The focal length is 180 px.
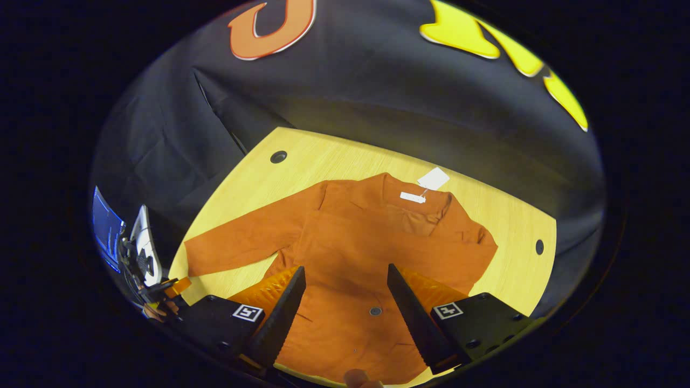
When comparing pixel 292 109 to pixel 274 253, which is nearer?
pixel 274 253

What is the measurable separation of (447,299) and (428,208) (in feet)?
1.019

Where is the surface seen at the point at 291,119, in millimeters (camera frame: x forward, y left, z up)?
(496, 181, 293)

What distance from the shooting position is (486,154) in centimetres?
27.8

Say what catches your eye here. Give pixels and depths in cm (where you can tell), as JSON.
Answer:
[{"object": "yellow wooden table", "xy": [501, 215]}, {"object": "rust-orange corduroy garment", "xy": [350, 237], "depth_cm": 32.3}]

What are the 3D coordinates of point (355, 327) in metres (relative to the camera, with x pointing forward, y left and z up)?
(0.226, -0.016, -0.259)

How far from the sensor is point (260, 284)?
0.333 ft

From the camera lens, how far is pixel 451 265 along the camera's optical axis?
0.267 meters

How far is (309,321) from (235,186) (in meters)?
0.468

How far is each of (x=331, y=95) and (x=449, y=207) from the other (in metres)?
0.384

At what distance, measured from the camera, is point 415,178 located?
41.7 centimetres

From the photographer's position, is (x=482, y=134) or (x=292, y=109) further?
(x=292, y=109)

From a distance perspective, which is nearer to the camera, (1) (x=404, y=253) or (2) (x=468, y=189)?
(1) (x=404, y=253)

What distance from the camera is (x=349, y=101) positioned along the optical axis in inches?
12.33

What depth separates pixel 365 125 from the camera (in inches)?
15.43

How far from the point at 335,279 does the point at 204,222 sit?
17.17 inches

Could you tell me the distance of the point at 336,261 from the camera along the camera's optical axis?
0.303 meters

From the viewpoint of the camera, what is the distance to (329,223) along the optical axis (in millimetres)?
347
